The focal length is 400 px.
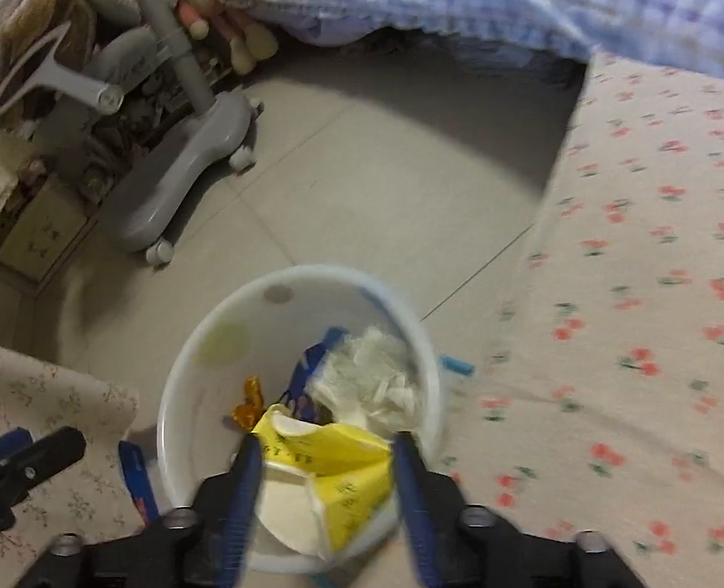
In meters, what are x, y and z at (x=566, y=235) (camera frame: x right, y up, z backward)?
(0.110, 0.034, -0.192)

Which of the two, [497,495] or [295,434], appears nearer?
[497,495]

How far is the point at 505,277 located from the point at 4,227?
1631 millimetres

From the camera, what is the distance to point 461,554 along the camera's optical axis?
0.206 feet

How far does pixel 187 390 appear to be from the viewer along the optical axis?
251 mm

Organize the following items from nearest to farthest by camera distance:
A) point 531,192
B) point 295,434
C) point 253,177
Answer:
point 295,434, point 531,192, point 253,177

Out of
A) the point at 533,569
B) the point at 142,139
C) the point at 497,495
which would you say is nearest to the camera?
the point at 533,569

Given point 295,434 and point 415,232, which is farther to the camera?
point 415,232

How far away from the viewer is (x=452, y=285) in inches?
22.29

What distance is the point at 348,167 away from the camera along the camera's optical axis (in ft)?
2.618

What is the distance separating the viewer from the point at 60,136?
66.5 centimetres

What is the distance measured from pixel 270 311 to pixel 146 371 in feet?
2.000

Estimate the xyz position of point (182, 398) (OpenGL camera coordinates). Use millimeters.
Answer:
(-123, -70, -247)

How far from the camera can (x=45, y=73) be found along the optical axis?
0.498 m

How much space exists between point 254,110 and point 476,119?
2.275 feet

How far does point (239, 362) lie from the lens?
0.288 metres

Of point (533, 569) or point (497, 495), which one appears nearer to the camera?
point (533, 569)

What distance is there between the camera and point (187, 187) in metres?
0.922

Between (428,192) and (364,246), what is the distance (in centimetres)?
15.2

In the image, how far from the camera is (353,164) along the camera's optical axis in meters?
0.799

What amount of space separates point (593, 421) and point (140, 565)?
0.533 feet

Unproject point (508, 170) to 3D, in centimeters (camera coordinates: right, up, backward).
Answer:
(25.6, 21.9, -63.9)

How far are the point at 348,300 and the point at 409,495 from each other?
0.588ft
